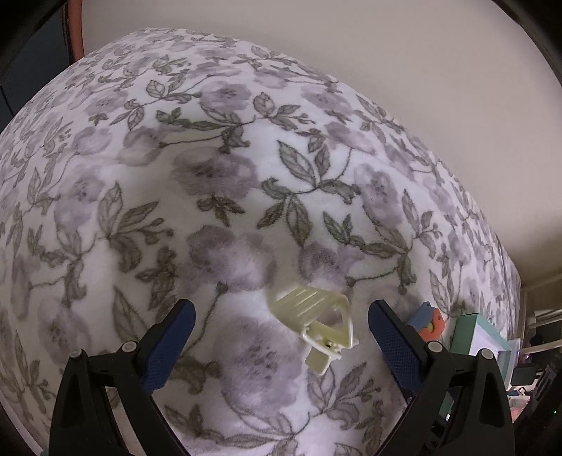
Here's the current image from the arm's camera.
From the camera, how far is pixel (243, 299)?
1: 7.0 centimeters
2: 14.3 centimeters
3: 3.4 centimeters
4: 1.6 centimeters
Answer:
2: 14.3 centimeters
From the camera, how far is pixel (331, 213)?
1: 11.2 centimeters
2: 18.4 centimeters
Answer:
2: 18.4 centimeters
From the camera, how far is pixel (374, 213)?
1: 10.1 centimeters
2: 38.7 centimeters
3: 19.8 centimeters
4: 5.2 centimeters
Answer:
3: 19.8 centimeters
From the camera, how far is pixel (366, 199)?
1: 20.1 centimeters
2: 32.0 centimeters
Answer:
1: 20.1 centimeters
From the camera, how far is pixel (445, 149)?
1: 27.5 centimeters
2: 13.2 centimeters
Answer:
1: 27.5 centimeters
